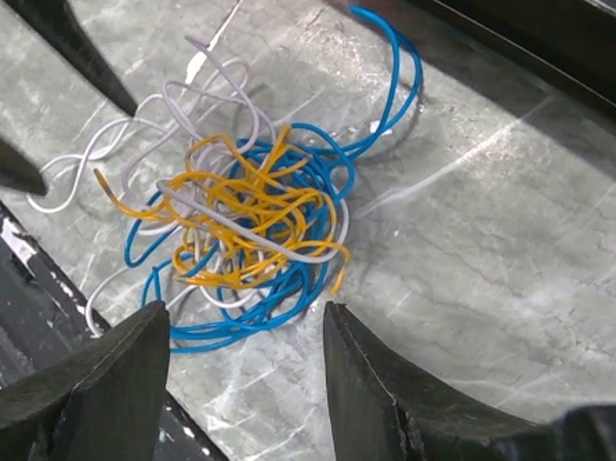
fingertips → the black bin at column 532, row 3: 110 millimeters
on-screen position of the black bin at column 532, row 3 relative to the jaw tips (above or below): above
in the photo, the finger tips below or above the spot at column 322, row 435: above
